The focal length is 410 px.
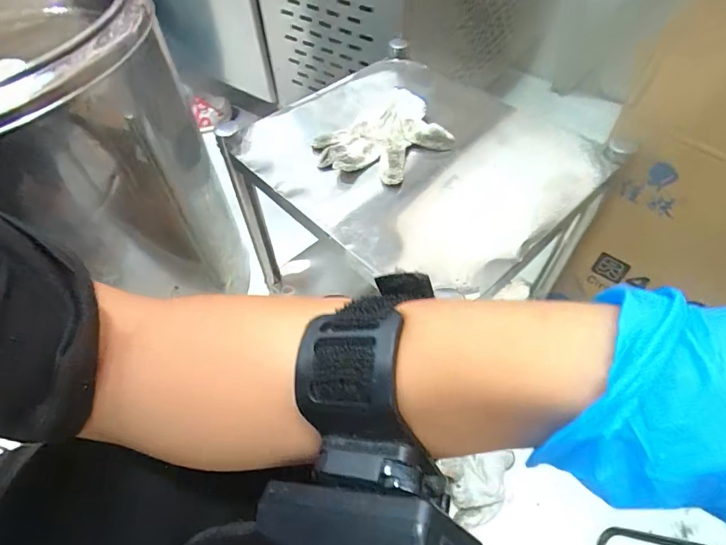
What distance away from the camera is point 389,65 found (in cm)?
61.3

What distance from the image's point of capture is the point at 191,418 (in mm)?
164

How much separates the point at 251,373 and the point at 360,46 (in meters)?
0.685

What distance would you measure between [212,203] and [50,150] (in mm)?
239

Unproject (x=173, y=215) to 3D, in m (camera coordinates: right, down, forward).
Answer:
(-0.266, -0.080, 0.578)

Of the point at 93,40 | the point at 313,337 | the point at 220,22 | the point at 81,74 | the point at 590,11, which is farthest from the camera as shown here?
the point at 590,11

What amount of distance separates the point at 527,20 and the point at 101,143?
0.988 m

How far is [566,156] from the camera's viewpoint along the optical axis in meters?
0.479

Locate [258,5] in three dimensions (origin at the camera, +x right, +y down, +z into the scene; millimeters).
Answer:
(-195, -496, 767)

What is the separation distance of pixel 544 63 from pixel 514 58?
6.09 inches

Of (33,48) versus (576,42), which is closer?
(33,48)

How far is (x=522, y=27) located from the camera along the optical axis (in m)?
1.032

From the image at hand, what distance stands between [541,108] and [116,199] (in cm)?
131.9

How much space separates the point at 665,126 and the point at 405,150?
0.912ft

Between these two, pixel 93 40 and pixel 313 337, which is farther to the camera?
pixel 93 40

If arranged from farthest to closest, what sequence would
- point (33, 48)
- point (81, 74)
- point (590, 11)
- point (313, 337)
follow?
1. point (590, 11)
2. point (33, 48)
3. point (81, 74)
4. point (313, 337)

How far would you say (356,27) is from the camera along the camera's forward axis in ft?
2.315

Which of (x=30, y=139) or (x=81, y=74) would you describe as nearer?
(x=81, y=74)

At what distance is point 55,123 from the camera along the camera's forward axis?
47.0 centimetres

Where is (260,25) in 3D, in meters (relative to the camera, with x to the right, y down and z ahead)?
(-0.201, -0.482, 0.805)

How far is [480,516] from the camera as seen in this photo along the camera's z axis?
58.5 centimetres

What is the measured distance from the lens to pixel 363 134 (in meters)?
0.527

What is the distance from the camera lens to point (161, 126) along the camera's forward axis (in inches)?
24.23
